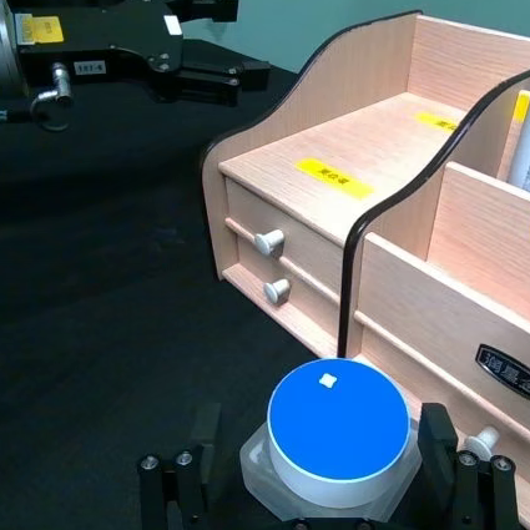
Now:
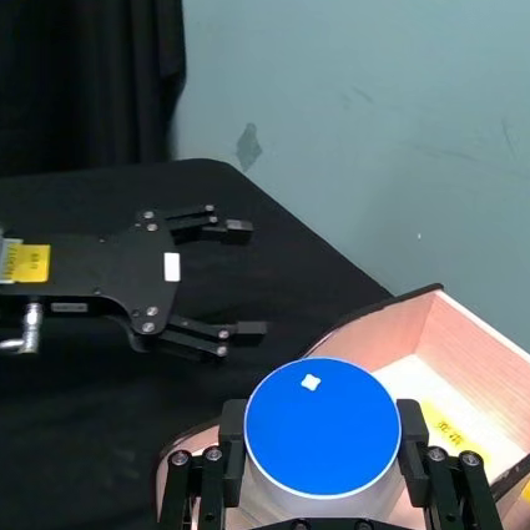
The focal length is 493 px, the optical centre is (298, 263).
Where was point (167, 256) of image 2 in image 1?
[167, 18]
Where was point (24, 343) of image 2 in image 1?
[58, 93]
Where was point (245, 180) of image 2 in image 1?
[222, 45]
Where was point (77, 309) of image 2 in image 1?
[97, 70]
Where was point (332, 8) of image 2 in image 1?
out of view
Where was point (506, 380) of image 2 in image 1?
[492, 67]
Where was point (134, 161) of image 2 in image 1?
hidden
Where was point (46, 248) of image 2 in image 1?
[55, 19]
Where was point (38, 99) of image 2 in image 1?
out of view
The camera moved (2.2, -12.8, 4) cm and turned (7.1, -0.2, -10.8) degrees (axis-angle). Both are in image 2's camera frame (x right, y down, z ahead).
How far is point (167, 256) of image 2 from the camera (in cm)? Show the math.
Match in image 1: (167, 18)
Lens distortion: small
Without the rotation = (167, 18) rotated by (-7.1, 0.2, 10.8) degrees = (216, 71)
Shift in y = 71 - 256 = -185 px
Pixels from centre = 71 - 263 = -192 px
Depth = (focal length * move down - pixels from centre * move ahead) / shift = (493 * (-12.8) - (-192) * 4) / (-185) = (-6310.4 - (-768)) / (-185) = -5542.4 / (-185) = 30.0 cm
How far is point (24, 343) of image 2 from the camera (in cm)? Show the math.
Match in image 1: (58, 93)
Lens distortion: small
Without the rotation = (58, 93) rotated by (-7.1, 0.2, 10.8) degrees = (98, 119)
Shift in y = 119 - 343 = -224 px
Pixels from centre = 119 - 263 = -144 px
Depth = (focal length * move down - pixels from centre * move ahead) / shift = (493 * (-12.8) - (-144) * 4) / (-224) = (-6310.4 - (-576)) / (-224) = -5734.4 / (-224) = 25.6 cm
